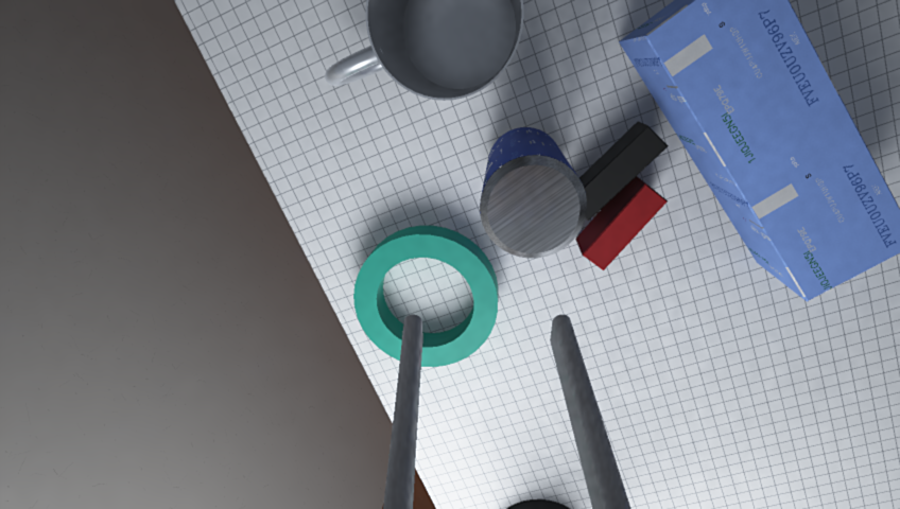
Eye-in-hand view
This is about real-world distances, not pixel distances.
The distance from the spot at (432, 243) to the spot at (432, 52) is 13.3 centimetres.
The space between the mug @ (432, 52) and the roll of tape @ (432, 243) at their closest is 10.1 centimetres.
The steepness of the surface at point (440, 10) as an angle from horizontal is 0°.
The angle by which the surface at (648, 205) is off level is 0°.
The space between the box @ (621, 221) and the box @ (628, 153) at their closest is 0.5 centimetres.
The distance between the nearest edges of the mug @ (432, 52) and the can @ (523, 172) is 3.5 centimetres.
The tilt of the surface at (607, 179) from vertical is 90°.
